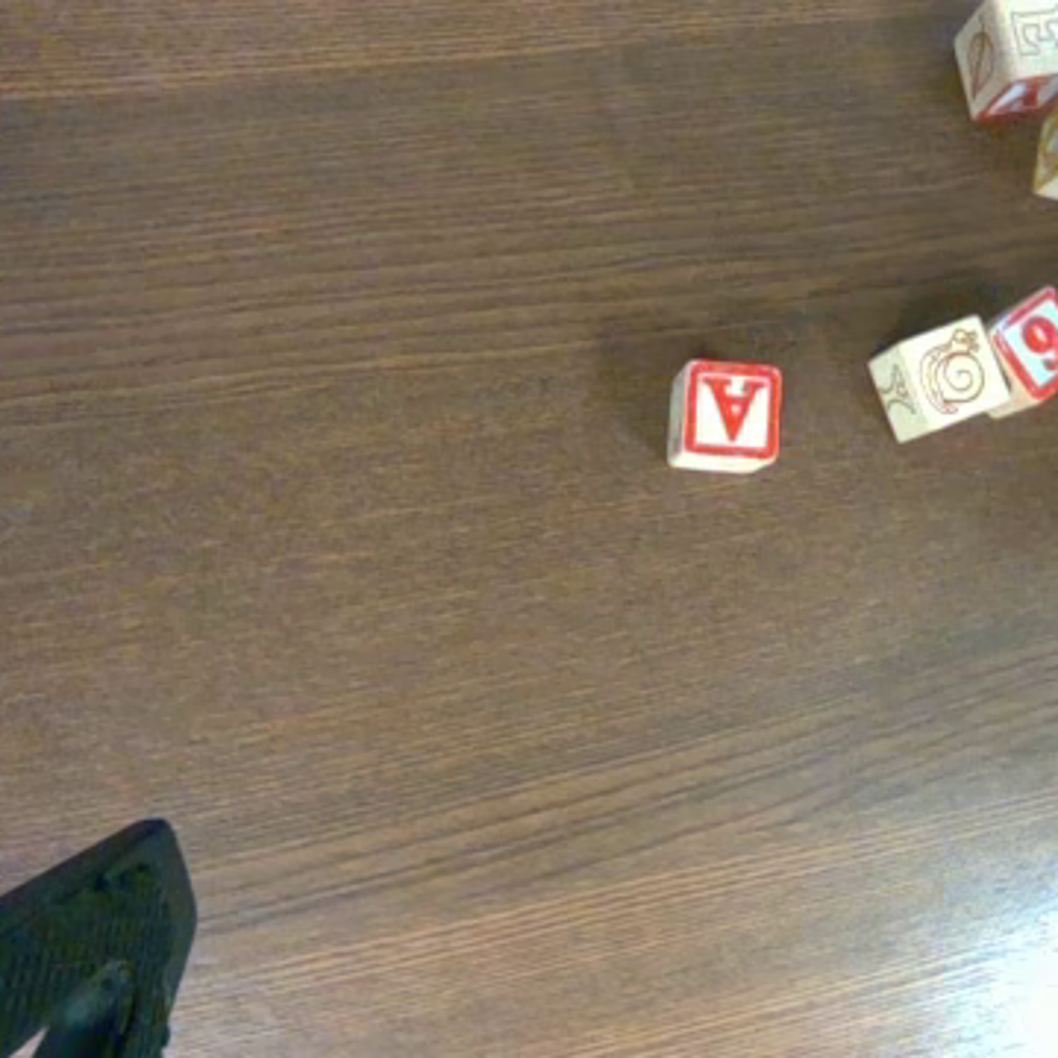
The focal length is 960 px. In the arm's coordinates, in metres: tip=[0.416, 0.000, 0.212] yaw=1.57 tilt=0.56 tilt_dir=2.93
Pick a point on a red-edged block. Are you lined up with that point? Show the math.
Red-edged block: pixel (730, 395)
Where the gripper would land: (571, 694)
Gap right in the picture ≈ 0.045 m
Gap up in the picture ≈ 0.094 m
Picture right, in the arm's axes = (cos(yaw), sin(yaw)) = (cos(1.57), sin(1.57)) = (0.001, 1.000)
Picture up, in the arm's axes = (-sin(yaw), cos(yaw)) = (-1.000, 0.001)
Move = gap right × picture right + gap up × picture up = 0.045 × (0.001, 1.000) + 0.094 × (-1.000, 0.001) = (-0.094, 0.045) m
Target = tip + move = (0.416, 0.000) + (-0.094, 0.045) = (0.322, 0.045) m
Distance to move = √((-0.094)² + 0.045²) = 0.104 m
Lined up (within 0.02 m)? 0.104 ≥ 0.02, so no
